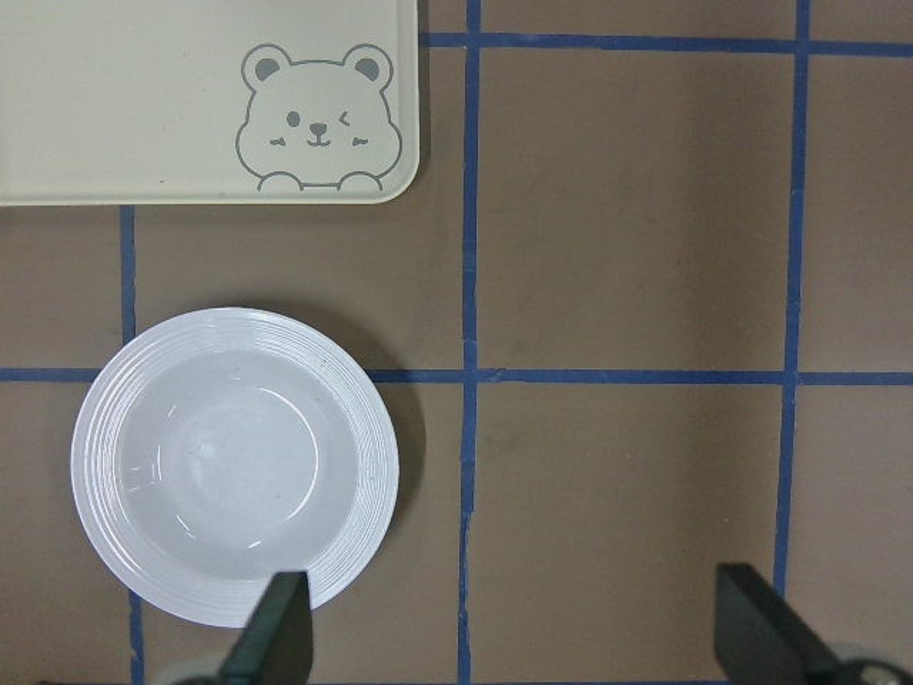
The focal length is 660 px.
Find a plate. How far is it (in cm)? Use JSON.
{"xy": [233, 460], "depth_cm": 48.1}
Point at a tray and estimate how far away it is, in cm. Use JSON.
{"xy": [153, 100], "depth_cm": 46.3}
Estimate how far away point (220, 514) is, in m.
0.482
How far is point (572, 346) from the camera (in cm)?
48.7
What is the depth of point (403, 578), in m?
0.498
